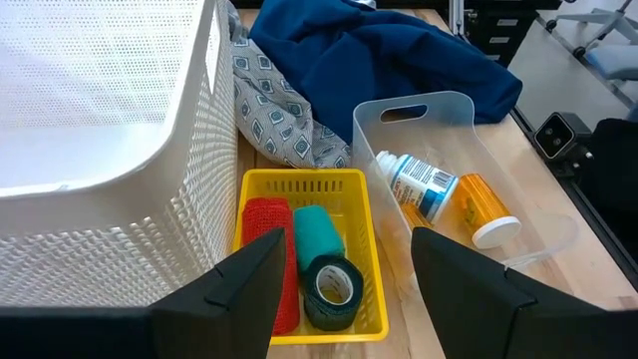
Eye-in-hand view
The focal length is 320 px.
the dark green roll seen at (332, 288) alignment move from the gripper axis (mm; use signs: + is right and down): (-2, 111)
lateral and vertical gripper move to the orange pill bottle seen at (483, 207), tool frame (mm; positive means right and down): (152, 78)
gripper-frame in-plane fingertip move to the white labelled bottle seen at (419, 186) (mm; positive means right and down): (86, 57)
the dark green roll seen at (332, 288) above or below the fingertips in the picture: below
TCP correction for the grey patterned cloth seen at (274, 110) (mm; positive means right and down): (-59, -13)
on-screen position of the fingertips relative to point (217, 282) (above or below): above
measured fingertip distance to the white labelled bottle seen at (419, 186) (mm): 228
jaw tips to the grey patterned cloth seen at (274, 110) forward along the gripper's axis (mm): 239
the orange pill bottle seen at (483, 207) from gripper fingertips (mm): 263
